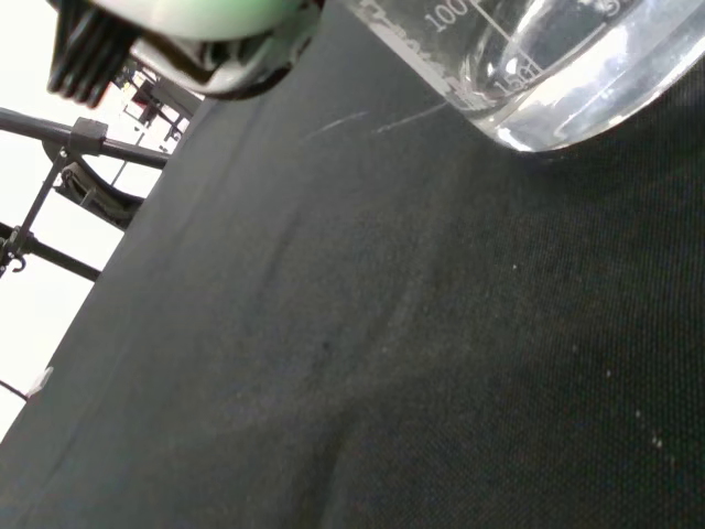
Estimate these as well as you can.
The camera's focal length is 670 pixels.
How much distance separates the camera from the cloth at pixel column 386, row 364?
5.8 in
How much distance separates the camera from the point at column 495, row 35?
4.8 in
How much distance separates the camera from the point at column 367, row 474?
5.1 in
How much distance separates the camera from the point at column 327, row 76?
13.3 in
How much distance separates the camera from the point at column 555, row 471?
3.8 in
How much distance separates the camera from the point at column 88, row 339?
18.6 in
